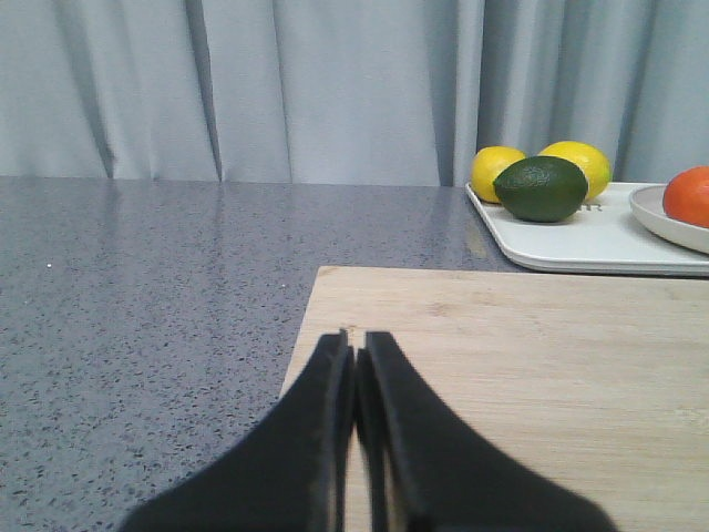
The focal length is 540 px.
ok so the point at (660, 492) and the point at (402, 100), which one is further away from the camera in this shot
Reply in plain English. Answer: The farther one is the point at (402, 100).
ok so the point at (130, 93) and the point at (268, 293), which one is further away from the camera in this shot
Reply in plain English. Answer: The farther one is the point at (130, 93).
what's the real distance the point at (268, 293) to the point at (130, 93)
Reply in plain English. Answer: Somewhere around 41.0 cm.
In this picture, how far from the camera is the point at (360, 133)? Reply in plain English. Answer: It's roughly 67.9 cm from the lens.
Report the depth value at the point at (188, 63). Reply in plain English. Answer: Roughly 65.0 cm.
